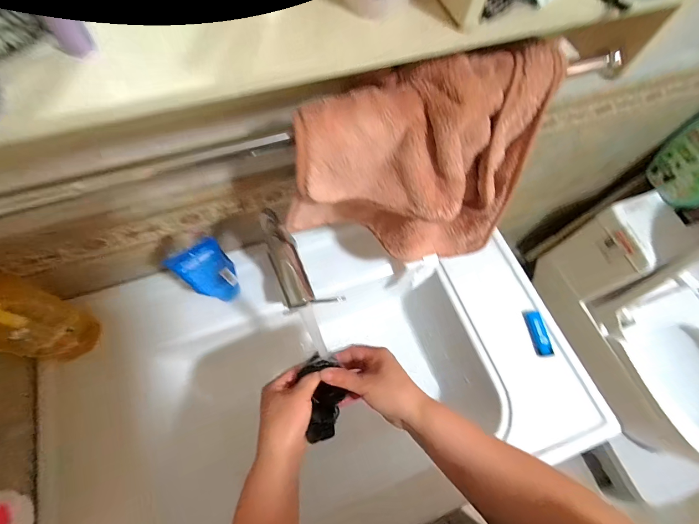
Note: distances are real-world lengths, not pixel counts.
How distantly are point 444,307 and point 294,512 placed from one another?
0.403 metres

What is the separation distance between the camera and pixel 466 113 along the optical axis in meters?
0.291

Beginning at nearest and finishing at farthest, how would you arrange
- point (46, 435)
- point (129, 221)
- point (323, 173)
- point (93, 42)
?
point (93, 42)
point (323, 173)
point (129, 221)
point (46, 435)

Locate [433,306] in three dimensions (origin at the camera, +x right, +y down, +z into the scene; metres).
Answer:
(0.161, 0.085, 0.646)

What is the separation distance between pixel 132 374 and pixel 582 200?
1.233m

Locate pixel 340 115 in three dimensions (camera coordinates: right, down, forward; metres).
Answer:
(-0.008, -0.121, 0.279)

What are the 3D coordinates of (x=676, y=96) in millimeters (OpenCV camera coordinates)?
(687, -348, 713)

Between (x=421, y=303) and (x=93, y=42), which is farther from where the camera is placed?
(x=421, y=303)

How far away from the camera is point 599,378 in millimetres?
1090

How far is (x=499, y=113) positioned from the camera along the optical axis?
0.321m

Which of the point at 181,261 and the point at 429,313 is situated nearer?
the point at 181,261

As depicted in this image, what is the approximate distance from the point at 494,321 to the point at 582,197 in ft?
2.188

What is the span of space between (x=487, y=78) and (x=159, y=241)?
1.503 feet

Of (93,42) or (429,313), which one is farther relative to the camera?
(429,313)

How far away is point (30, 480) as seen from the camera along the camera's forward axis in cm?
44.6

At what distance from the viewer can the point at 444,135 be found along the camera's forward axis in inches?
11.75

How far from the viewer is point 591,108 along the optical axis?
2.037 ft

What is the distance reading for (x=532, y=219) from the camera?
1106mm

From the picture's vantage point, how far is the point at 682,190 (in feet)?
2.946

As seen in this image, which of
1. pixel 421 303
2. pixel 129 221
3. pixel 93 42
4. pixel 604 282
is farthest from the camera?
pixel 604 282

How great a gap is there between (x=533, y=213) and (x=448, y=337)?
682 mm

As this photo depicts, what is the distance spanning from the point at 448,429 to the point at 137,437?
48.4cm

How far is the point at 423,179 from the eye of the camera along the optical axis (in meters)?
0.334
